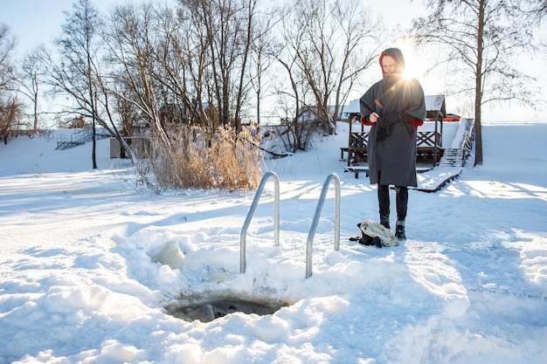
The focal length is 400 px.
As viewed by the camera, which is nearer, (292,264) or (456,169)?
(292,264)

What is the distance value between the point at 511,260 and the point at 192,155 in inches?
231

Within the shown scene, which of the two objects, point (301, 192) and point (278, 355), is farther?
point (301, 192)

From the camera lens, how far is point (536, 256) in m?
3.45

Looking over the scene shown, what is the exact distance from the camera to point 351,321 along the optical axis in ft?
7.48

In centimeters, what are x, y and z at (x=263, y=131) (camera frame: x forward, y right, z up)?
(3038, -76, 381)

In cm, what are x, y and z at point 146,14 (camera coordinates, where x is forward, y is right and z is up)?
(1862, -587, 774)

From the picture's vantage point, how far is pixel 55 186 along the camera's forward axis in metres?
10.3

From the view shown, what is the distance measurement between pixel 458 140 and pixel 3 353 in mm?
25249

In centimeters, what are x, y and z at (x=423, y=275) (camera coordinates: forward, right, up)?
(290, 108, -67)

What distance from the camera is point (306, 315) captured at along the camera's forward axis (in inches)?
91.9

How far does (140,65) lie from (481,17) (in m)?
14.5

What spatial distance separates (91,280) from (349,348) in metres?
1.84

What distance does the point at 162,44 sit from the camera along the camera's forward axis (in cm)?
1997

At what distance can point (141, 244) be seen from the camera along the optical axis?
3793mm

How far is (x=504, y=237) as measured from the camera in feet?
13.7

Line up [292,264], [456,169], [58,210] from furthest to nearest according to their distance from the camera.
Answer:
[456,169] → [58,210] → [292,264]

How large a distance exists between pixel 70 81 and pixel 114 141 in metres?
15.5

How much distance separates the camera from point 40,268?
2963 mm

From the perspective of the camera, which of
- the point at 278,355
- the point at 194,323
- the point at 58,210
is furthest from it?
the point at 58,210

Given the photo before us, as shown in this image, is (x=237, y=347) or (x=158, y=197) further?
(x=158, y=197)

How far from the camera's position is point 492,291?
2.67 metres

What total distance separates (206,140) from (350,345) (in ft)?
22.5
